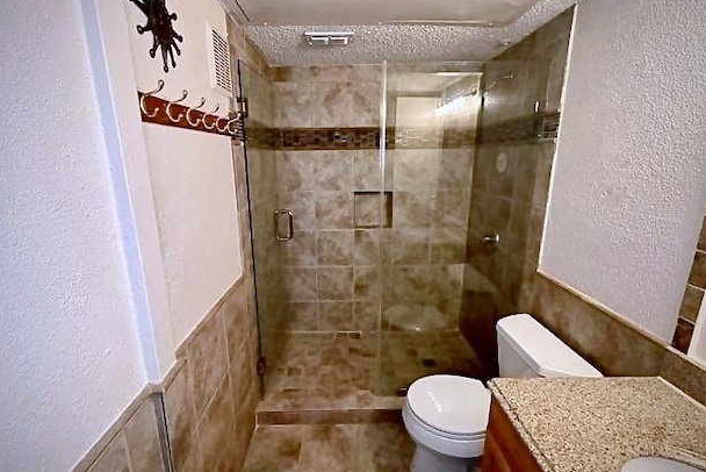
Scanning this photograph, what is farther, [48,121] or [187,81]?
[187,81]

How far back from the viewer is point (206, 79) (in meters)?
1.24

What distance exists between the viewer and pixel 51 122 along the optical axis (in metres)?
0.61

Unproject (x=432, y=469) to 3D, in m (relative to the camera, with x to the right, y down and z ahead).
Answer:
(0.37, 1.10, 1.52)

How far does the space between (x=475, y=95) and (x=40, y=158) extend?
2.33 meters

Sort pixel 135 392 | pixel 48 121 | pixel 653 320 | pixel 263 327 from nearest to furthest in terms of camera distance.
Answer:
pixel 48 121, pixel 135 392, pixel 653 320, pixel 263 327

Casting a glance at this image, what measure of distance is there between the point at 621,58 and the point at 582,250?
0.73 metres

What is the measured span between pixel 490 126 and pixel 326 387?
2.10m

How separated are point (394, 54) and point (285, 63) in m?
0.77

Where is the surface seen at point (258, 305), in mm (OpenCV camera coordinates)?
(-587, 428, 1984)

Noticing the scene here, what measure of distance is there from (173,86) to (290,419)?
73.2 inches

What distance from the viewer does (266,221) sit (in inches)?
85.2

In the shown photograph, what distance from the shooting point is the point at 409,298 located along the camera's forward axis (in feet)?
8.37

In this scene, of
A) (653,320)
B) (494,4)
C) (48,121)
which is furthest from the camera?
(494,4)

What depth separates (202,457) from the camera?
47.9 inches

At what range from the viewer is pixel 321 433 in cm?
190

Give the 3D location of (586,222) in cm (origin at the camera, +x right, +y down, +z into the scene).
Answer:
(97, -6, 134)

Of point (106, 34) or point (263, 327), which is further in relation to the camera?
point (263, 327)

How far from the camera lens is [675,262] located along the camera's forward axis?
980mm

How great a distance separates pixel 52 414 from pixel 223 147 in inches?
43.5

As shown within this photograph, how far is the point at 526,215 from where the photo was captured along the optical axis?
5.85 ft

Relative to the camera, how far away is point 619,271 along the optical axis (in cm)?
117
